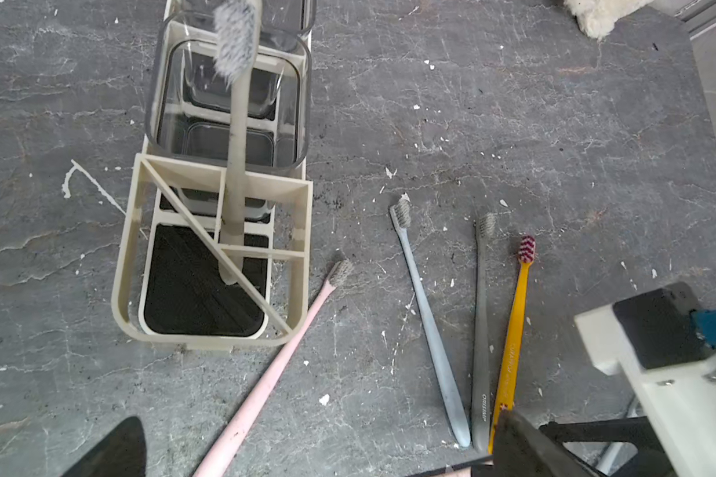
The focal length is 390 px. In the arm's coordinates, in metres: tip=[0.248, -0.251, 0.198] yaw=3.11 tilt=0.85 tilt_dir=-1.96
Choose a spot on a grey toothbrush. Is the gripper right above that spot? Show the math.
Grey toothbrush: pixel (401, 211)
Spot straight below the gripper: (221, 388)
Error right in the image ~ 0.135 m
Error up in the image ~ 0.125 m
Image right, in the arm's axes = (cos(yaw), sin(yaw)) = (cos(3.11), sin(3.11)) = (-1.000, 0.032)
Image up, in the arm's axes = (-sin(yaw), cos(yaw)) = (-0.032, -1.000)
Move = error right * image right + error up * image up = 0.135 * (-1.000, 0.032) + 0.125 * (-0.032, -1.000) = (-0.139, -0.121) m
Goal = tip + move = (0.248, -0.251) + (-0.139, -0.121) = (0.109, -0.372) m
Distance to move = sqrt((-0.139)**2 + (-0.121)**2) = 0.184 m
Lined up (within 0.02 m)? 0.184 >= 0.02, so no
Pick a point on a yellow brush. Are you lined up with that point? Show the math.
Yellow brush: pixel (509, 368)
Spot straight below the gripper: (221, 388)
Error right in the image ~ 0.235 m
Error up in the image ~ 0.008 m
Image right, in the arm's axes = (cos(yaw), sin(yaw)) = (cos(3.11), sin(3.11)) = (-1.000, 0.032)
Image up, in the arm's axes = (-sin(yaw), cos(yaw)) = (-0.032, -1.000)
Move = error right * image right + error up * image up = 0.235 * (-1.000, 0.032) + 0.008 * (-0.032, -1.000) = (-0.235, 0.000) m
Goal = tip + move = (0.248, -0.251) + (-0.235, 0.000) = (0.013, -0.251) m
Distance to move = sqrt((-0.235)**2 + 0.000**2) = 0.235 m
Lined up (within 0.02 m)? 0.235 >= 0.02, so no
